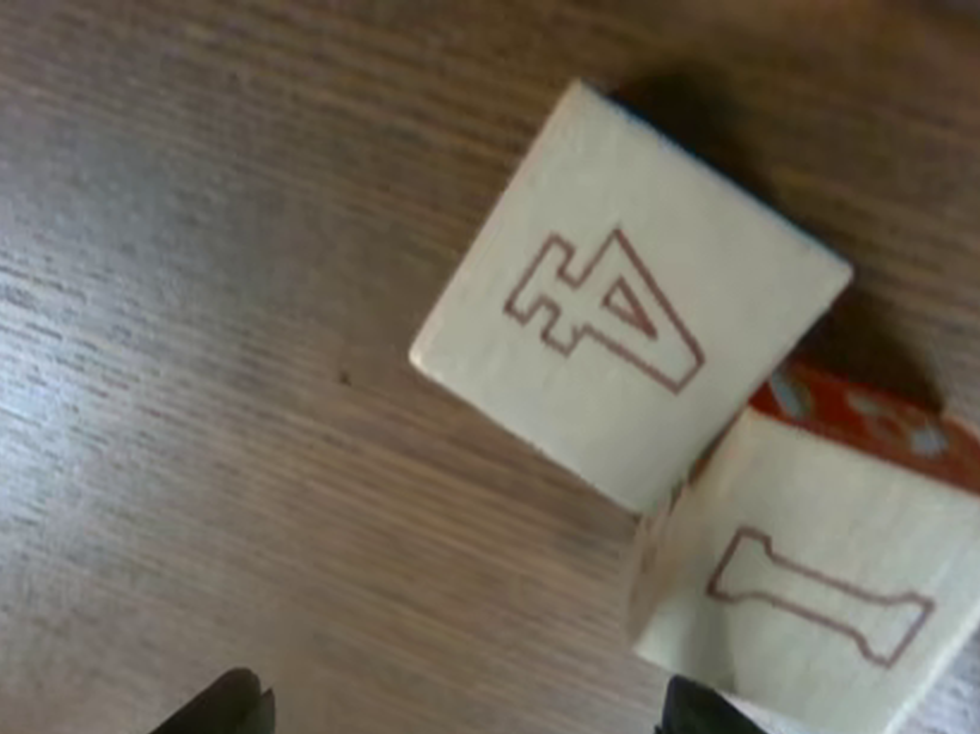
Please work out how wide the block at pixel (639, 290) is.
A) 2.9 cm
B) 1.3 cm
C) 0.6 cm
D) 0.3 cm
A) 2.9 cm
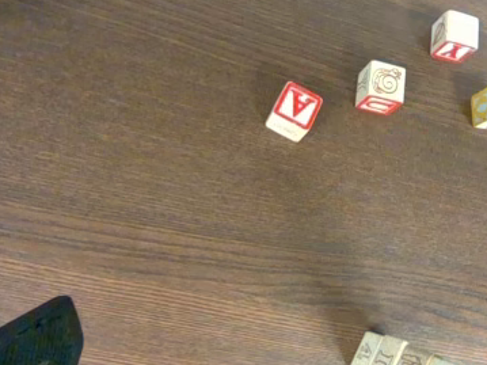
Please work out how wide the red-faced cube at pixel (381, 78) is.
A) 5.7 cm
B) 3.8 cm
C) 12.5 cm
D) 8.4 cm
B) 3.8 cm
